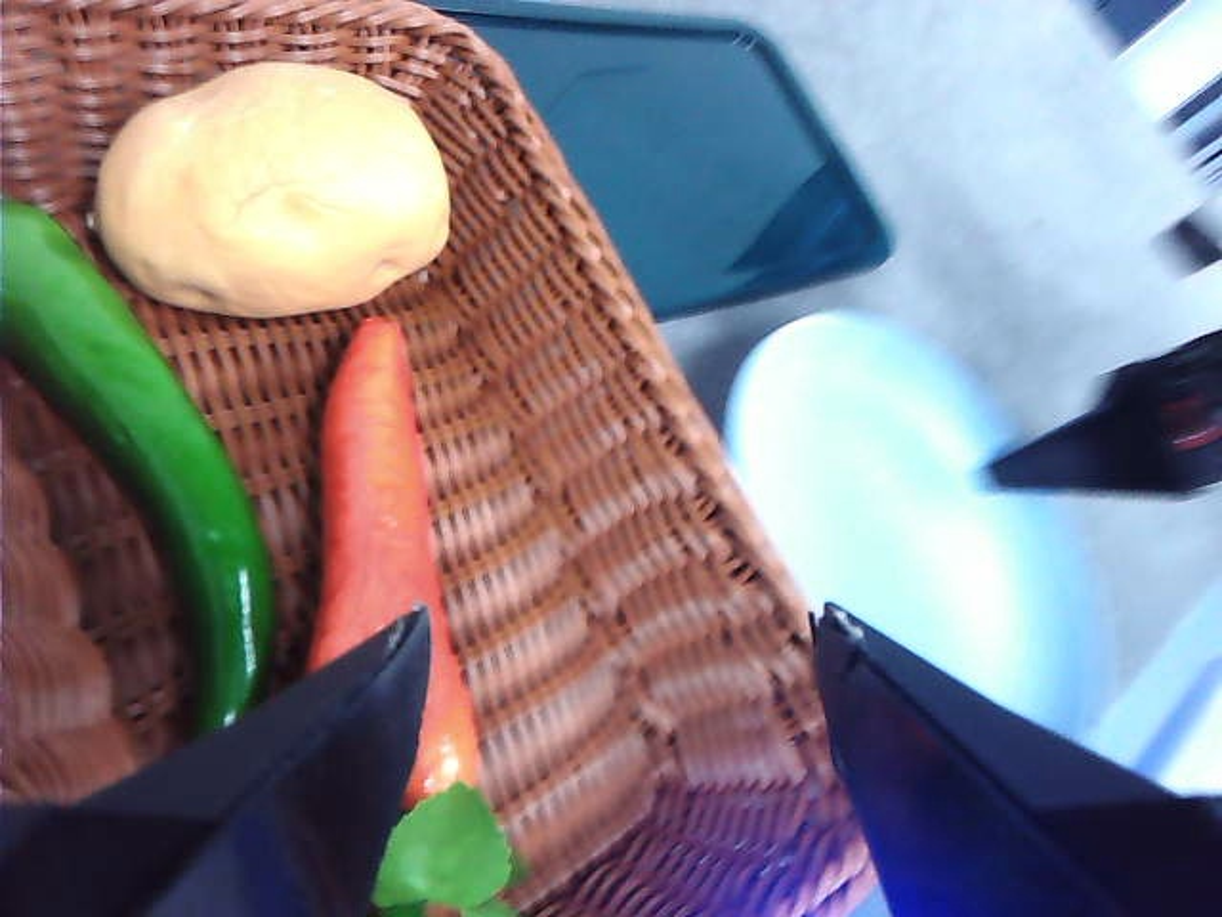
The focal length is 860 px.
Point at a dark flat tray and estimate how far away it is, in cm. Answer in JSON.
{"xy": [707, 153], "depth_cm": 43.1}
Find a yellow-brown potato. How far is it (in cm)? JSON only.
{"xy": [272, 184], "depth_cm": 21.8}
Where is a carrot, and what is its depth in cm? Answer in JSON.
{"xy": [382, 518], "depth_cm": 22.8}
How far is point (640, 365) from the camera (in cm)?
26.7
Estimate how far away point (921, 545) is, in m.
0.389
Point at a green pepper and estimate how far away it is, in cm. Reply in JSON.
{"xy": [132, 423], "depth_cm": 20.7}
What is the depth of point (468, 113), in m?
0.291
